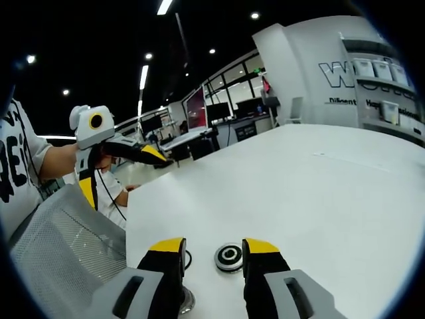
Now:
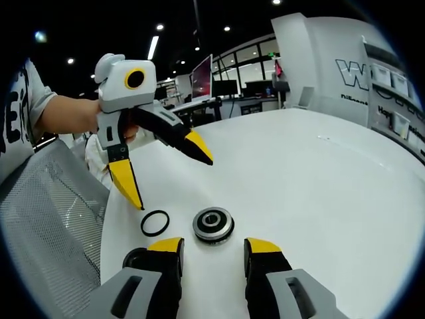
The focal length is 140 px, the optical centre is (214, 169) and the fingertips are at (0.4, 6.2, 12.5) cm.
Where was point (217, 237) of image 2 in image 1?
[233, 268]
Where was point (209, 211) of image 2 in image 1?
[227, 247]
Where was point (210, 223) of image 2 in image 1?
[228, 257]
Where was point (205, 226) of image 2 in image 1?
[224, 259]
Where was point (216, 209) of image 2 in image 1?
[233, 244]
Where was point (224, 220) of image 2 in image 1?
[240, 254]
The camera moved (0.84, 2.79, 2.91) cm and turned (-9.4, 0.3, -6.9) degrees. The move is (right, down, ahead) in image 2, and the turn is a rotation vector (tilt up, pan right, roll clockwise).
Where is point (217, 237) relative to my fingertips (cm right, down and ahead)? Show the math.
Match in image 1: (233, 268)
Lens distortion: too large to triangulate
Depth ≈ 12.3 cm
Right of the camera ≈ 0.3 cm
Down from the camera ≈ 6.4 cm
Offset = (right, down, depth) - fingertips = (0.3, 6.4, 12.3) - (0.4, 6.2, 12.5) = (-0.1, 0.2, -0.2) cm
Would closing now pinch that exact spot? yes
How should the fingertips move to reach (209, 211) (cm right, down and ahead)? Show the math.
Match in image 1: (227, 247)
Lens distortion: too large to triangulate
Depth ≈ 15.0 cm
Right of the camera = (x - centre x) × depth / focal length = (209 - 214) × 15.0 / 140 = -0.5 cm
Down from the camera = (y - centre y) × depth / focal length = (211 - 169) × 15.0 / 140 = 4.5 cm
Offset = (right, down, depth) - fingertips = (-0.5, 4.5, 15.0) - (0.4, 6.2, 12.5) = (-0.9, -1.7, 2.5) cm
Would closing now pinch that exact spot? no
